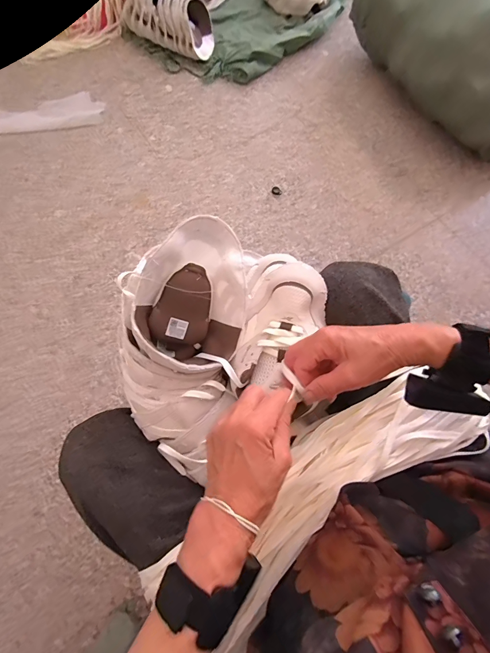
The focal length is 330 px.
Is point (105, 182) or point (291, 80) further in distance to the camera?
point (291, 80)

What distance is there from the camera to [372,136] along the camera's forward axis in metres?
1.07

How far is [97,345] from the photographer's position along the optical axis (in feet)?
2.87

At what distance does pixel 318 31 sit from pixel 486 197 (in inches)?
34.06

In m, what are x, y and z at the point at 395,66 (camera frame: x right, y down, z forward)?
(0.491, -0.849, 1.032)

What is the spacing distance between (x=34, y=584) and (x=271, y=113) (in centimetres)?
146.8

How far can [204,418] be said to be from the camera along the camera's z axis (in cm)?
42.1

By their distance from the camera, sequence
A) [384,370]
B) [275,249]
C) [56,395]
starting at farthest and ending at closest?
[275,249]
[56,395]
[384,370]

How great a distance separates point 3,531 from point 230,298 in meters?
0.77

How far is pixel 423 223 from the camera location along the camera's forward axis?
974 mm

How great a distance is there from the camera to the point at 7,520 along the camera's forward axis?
74.6 centimetres

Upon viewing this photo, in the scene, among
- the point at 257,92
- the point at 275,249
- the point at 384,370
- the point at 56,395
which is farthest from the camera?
the point at 257,92

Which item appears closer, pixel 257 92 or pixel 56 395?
pixel 56 395

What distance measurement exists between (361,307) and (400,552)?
25.9 cm

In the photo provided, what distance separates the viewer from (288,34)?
1161mm

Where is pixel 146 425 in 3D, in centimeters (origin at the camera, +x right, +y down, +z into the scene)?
(-12.5, 12.5, 41.9)

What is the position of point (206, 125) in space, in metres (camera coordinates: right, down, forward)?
(-0.134, -0.699, 1.099)

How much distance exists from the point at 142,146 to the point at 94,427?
100.3cm

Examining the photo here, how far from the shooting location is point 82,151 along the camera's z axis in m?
1.09

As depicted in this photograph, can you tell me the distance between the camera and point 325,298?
0.44 meters

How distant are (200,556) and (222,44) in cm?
155.6

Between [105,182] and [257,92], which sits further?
[257,92]

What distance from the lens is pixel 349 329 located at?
32.9 cm
